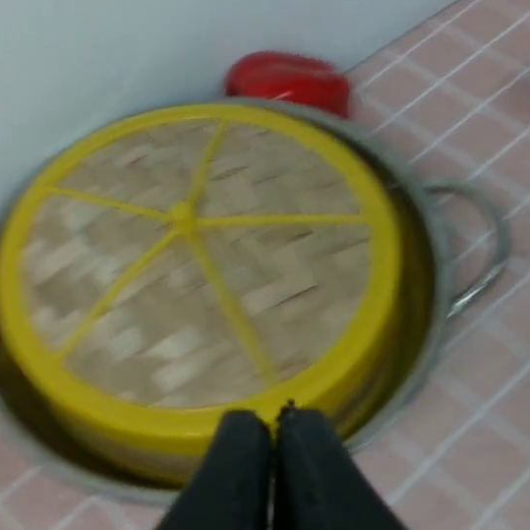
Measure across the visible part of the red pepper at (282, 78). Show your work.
Physical span ≈ 8.0 cm
Edge pixels: (230, 69), (350, 91)
Apparent span = √((350 - 230)² + (91 - 69)²) = 122 px
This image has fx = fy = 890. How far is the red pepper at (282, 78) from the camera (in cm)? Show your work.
Distance = focal length × physical span / apparent span = 890 × 8.0 / 122 = 58.4 cm
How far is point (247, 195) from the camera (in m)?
0.461
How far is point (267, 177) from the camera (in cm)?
46.7
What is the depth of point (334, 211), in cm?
45.1
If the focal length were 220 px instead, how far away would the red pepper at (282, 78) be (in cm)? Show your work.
Distance = focal length × physical span / apparent span = 220 × 8.0 / 122 = 14.4 cm
